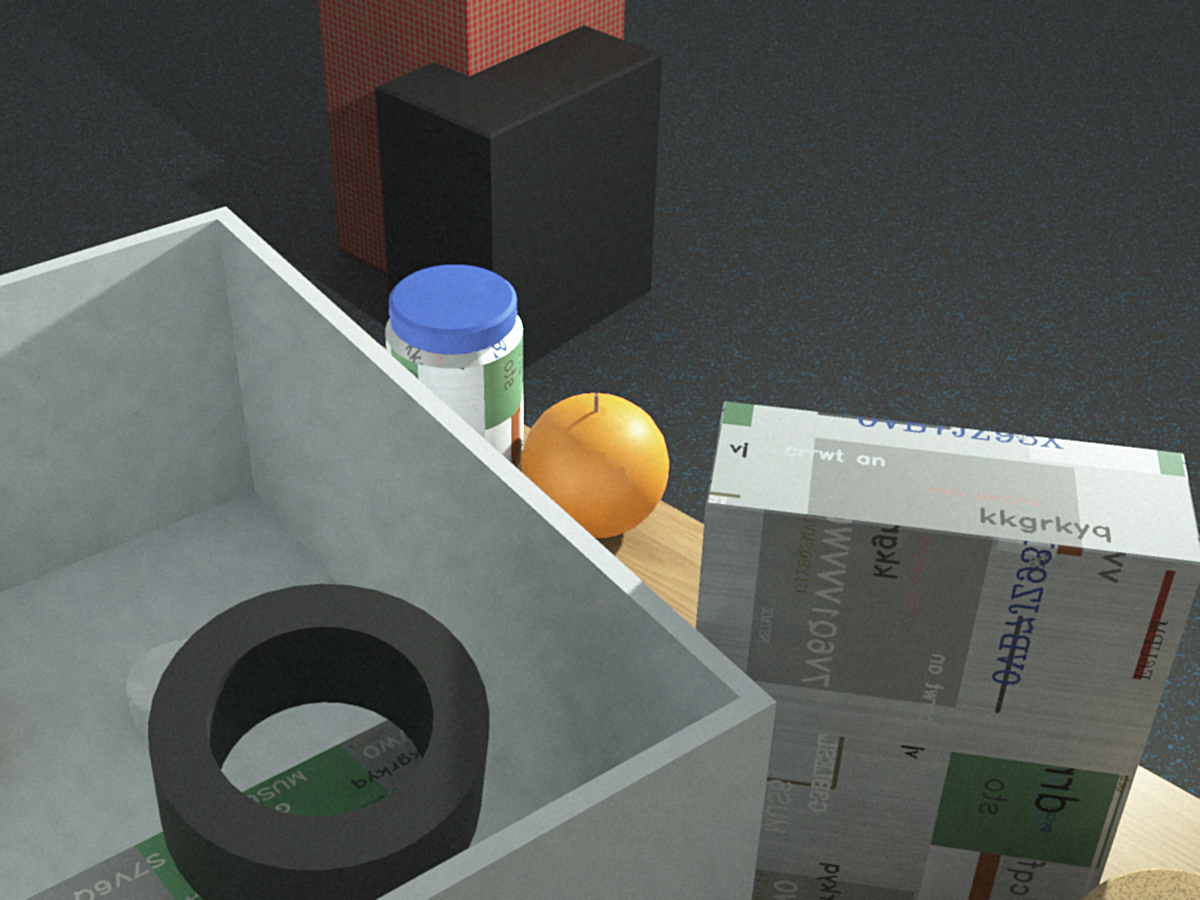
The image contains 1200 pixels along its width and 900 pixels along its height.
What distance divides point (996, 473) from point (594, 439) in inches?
11.87

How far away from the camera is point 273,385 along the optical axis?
0.805 meters

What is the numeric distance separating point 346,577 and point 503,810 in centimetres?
16.0

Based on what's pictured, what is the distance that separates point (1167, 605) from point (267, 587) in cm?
45.7

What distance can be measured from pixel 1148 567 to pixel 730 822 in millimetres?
164

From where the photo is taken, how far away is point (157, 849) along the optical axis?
584 mm

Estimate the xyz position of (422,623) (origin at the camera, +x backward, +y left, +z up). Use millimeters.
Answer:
(-591, 64, -62)

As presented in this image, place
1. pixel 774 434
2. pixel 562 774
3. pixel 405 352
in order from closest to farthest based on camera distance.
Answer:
pixel 774 434 < pixel 562 774 < pixel 405 352

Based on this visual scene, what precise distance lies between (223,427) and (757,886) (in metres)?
0.373

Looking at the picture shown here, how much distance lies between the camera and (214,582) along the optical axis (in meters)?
0.830

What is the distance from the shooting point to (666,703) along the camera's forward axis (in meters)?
0.590

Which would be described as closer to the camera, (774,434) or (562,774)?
(774,434)

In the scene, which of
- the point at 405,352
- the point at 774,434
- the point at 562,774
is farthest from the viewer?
the point at 405,352

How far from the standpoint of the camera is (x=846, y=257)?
8.045ft

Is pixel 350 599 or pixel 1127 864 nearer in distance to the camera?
pixel 350 599

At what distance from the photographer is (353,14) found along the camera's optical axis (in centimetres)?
216.6

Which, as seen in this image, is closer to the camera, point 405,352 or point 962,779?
point 962,779

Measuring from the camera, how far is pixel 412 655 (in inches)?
22.90

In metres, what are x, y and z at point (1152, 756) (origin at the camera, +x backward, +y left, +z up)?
(-1.684, -0.564, -0.313)

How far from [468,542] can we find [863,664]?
0.185m

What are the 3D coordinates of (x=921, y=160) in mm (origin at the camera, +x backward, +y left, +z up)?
(-2702, -527, 474)

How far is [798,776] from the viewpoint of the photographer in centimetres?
61.3

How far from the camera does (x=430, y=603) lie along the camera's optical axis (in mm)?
739
